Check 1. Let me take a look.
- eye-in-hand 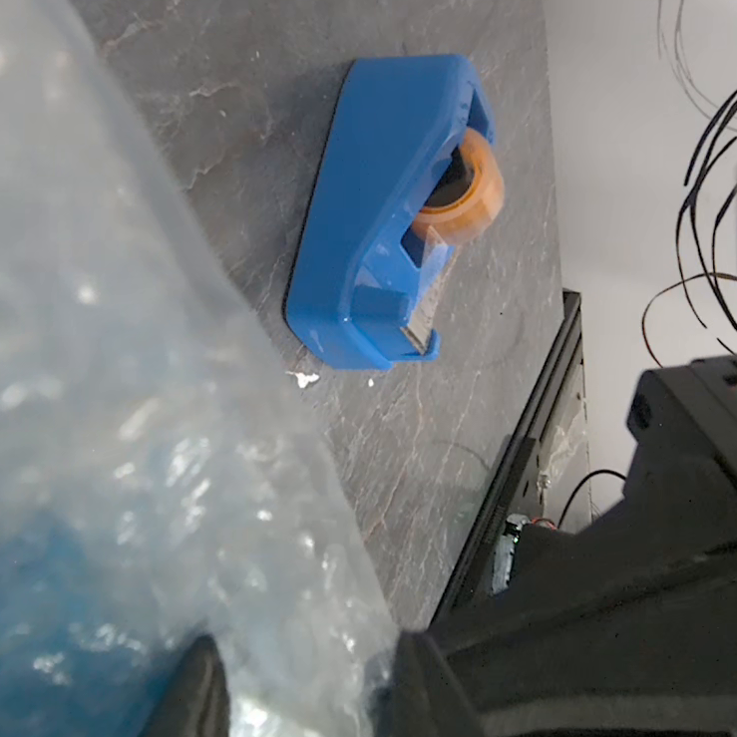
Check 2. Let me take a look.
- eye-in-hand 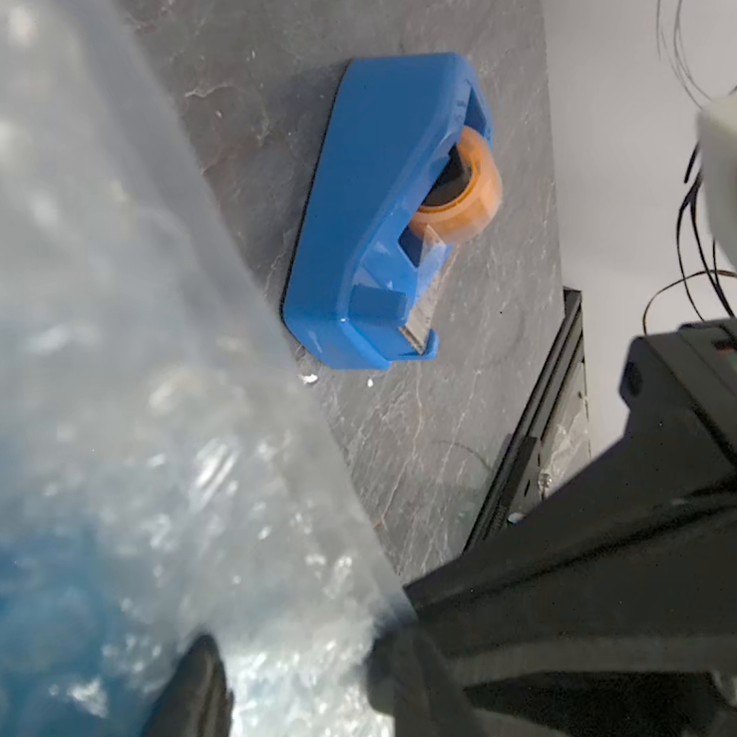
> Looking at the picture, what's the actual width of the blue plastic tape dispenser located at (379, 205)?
around 0.067 m
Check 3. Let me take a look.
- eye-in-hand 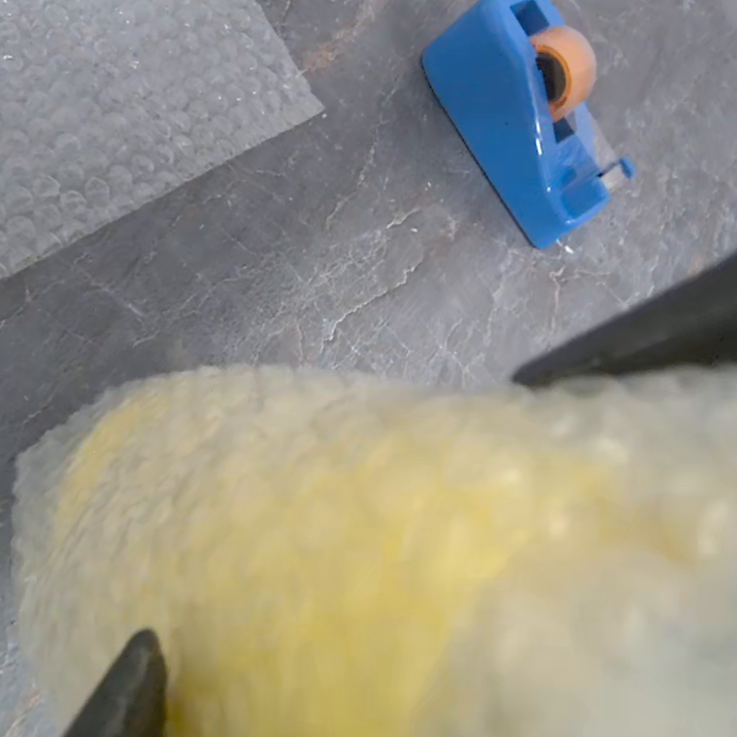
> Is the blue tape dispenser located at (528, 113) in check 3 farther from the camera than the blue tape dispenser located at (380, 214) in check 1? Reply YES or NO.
YES
